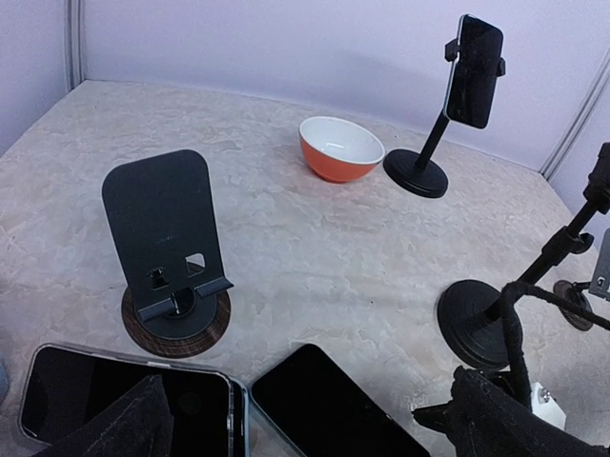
I want to know how far the spot at (170, 401) is from the camera. In millimetres, please. -> about 190 mm
Is the camera closer to the spot at (314, 343) than to the spot at (152, 434)? True or false? -> false
Roughly how far is the spot at (336, 104) from the spot at (376, 56) in the actual scene? In millimetres, please. -> about 128 mm
does the spot at (555, 40) sit further than 1000 mm away from the lens
True or false? -> false
Please tell me the depth of the spot at (559, 44) as seen from the camera. In millimetres, please. -> about 531 mm
From where this photo was taken, how far away is the spot at (336, 104)? In millimetres, please. -> about 647 mm
Give the depth of the spot at (376, 56) relative to the camera. In millimetres, please. -> about 579 mm
What distance separates the spot at (314, 343) from the spot at (170, 401)? In millimetres, please. -> about 129 mm
